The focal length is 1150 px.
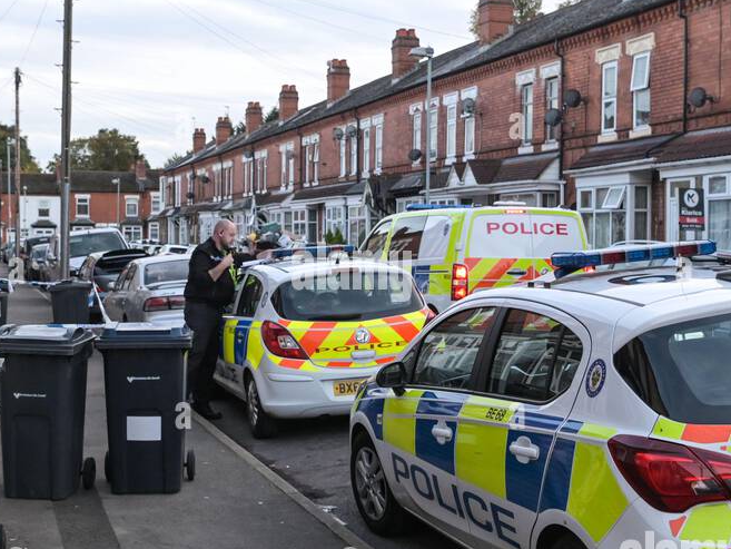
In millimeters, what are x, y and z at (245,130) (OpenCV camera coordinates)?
(-7966, -9486, 76453)

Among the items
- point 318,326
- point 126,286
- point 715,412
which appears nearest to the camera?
point 715,412

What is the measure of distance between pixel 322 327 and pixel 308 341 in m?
0.17

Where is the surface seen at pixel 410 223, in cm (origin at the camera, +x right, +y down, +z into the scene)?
(64, -74, 1673)

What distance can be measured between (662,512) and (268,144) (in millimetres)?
58127

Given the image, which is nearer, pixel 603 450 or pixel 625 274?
pixel 603 450

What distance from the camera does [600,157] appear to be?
28.8m

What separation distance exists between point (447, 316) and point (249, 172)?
60.0 metres

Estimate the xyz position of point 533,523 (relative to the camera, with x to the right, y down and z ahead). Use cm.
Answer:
(71, 105, 480)

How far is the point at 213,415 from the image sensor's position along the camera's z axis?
11.2 metres

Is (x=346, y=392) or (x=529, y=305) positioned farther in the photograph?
(x=346, y=392)

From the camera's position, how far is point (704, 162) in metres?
24.5

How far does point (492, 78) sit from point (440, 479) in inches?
1219

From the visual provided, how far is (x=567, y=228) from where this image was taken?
614 inches

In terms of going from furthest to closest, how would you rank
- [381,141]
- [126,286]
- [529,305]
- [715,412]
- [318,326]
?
1. [381,141]
2. [126,286]
3. [318,326]
4. [529,305]
5. [715,412]

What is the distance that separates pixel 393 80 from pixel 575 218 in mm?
33854

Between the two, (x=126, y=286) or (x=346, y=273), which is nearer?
(x=346, y=273)

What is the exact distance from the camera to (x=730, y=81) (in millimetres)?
25271

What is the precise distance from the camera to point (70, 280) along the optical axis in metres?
22.6

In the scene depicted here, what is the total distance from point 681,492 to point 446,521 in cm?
194

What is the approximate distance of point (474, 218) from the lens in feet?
50.3

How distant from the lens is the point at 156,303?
14451mm

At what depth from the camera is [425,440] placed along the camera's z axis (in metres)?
6.03
